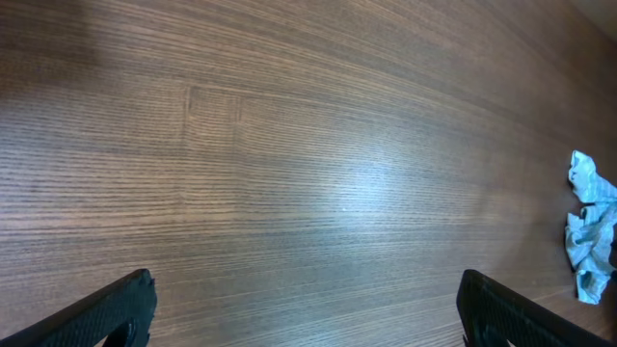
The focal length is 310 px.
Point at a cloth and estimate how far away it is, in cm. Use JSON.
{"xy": [590, 226], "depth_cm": 56.7}
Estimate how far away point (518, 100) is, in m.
0.46
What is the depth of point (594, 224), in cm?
57.2
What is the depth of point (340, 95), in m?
0.28
